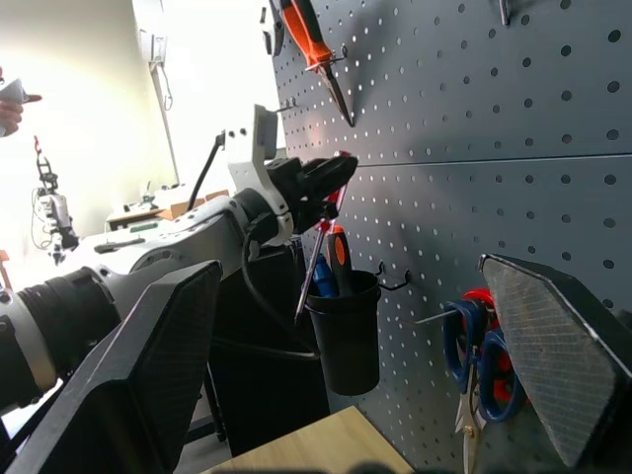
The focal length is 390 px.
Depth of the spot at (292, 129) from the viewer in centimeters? about 59.2 cm
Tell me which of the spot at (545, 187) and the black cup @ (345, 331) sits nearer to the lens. the spot at (545, 187)
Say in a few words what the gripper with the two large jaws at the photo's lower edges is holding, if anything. Nothing, its jaws are open
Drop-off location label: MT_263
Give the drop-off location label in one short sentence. The drop-off location label is MT_263.
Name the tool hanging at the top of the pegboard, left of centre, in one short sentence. It is a pair of pliers.
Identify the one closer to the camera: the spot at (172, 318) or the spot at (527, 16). the spot at (172, 318)
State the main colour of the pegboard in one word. Grey
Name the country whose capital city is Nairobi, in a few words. Kenya, in East Africa
